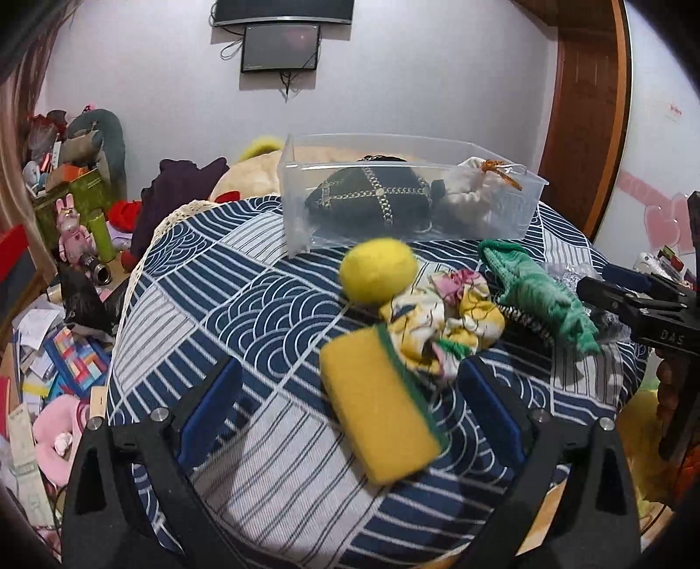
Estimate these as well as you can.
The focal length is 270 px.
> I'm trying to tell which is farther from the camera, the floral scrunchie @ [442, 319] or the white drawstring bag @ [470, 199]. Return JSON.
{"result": "white drawstring bag"}
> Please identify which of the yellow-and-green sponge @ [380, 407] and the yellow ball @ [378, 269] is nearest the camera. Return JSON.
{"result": "yellow-and-green sponge"}
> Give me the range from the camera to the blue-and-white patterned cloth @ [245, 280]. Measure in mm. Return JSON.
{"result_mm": 194}
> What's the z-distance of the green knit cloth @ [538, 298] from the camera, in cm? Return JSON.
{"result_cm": 12}
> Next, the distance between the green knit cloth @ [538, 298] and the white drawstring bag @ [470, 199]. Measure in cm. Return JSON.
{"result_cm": 11}
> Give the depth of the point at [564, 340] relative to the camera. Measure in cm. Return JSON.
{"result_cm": 12}
